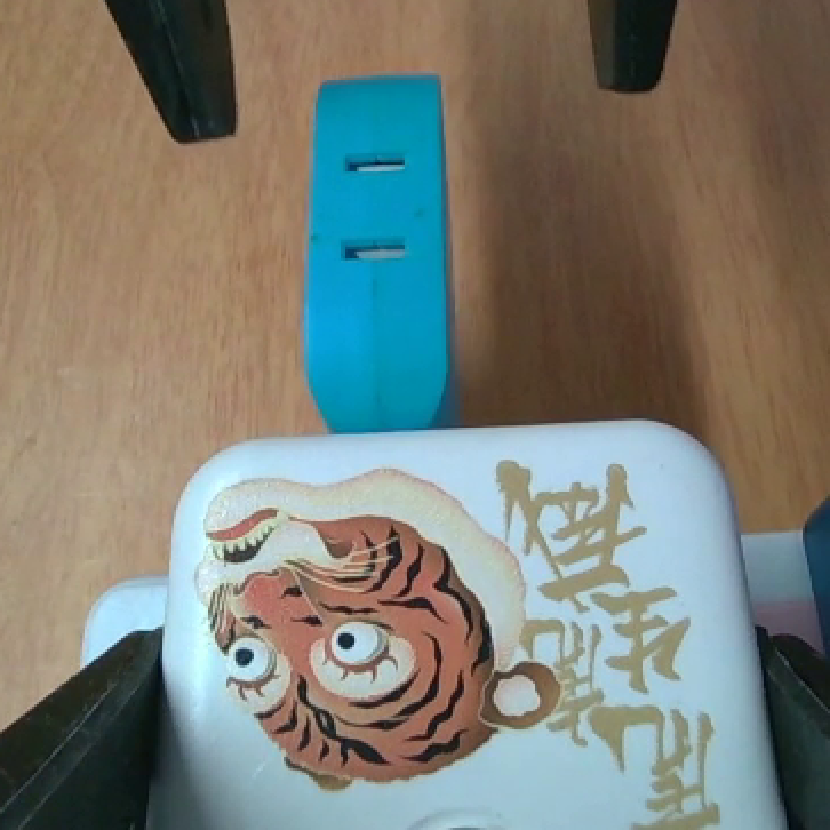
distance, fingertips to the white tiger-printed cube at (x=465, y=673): 0.7 inches
